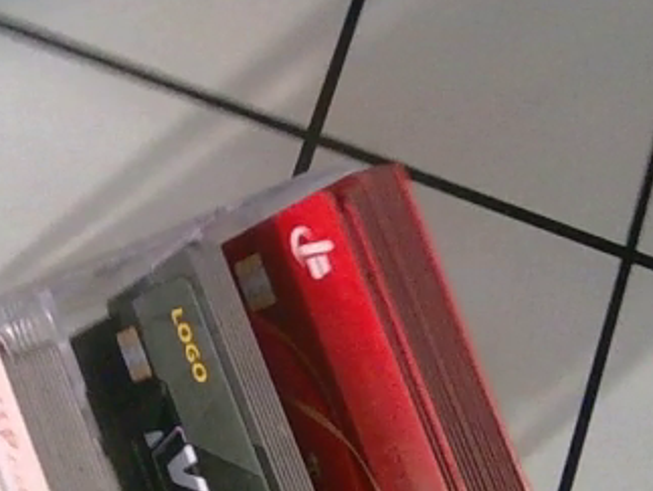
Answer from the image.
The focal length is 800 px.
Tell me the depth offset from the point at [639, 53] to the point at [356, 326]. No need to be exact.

-112 mm

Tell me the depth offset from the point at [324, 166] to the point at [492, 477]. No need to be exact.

-87 mm

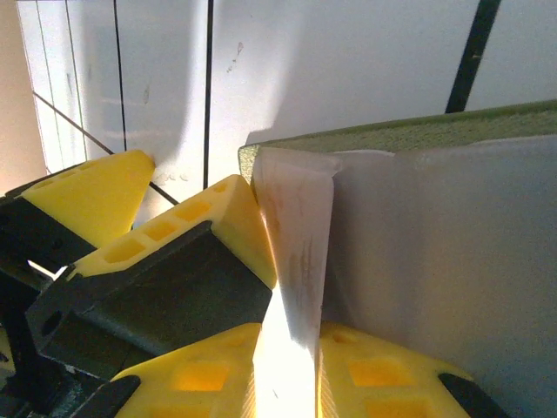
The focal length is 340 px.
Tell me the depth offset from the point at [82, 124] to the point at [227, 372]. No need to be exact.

-229 mm

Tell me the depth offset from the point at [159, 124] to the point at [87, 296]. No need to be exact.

-105 mm

